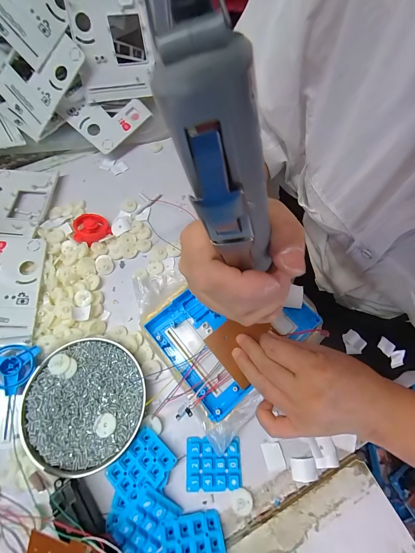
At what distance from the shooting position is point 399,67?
0.602ft

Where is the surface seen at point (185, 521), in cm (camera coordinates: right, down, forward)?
(-2.2, 24.2, 25.3)

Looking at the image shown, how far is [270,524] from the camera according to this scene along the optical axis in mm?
251

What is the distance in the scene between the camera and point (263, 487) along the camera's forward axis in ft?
0.903

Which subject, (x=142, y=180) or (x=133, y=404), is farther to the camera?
(x=142, y=180)

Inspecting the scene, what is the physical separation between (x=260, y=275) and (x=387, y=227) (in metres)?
0.165

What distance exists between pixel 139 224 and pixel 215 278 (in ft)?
0.984

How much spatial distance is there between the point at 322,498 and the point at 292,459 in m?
0.039

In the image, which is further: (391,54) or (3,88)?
(3,88)

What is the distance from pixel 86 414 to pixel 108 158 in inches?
15.80

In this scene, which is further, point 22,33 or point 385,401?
point 22,33

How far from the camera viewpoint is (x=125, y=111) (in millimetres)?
442

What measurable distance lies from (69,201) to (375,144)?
42.2 centimetres

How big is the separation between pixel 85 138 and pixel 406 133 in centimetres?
46.2

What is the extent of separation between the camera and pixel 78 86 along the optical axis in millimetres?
419

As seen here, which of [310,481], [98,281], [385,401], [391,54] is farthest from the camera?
[98,281]

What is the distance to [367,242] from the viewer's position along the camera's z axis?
0.841 ft

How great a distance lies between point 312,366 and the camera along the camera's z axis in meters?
0.218

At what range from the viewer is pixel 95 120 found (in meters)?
0.437

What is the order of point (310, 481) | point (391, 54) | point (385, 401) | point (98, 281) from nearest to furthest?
point (391, 54)
point (385, 401)
point (310, 481)
point (98, 281)

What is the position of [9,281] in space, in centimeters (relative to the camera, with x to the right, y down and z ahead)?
(-26.5, 0.7, 34.3)

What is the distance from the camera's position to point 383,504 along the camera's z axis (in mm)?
257

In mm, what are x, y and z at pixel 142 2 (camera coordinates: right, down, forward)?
(-97, -408, 380)
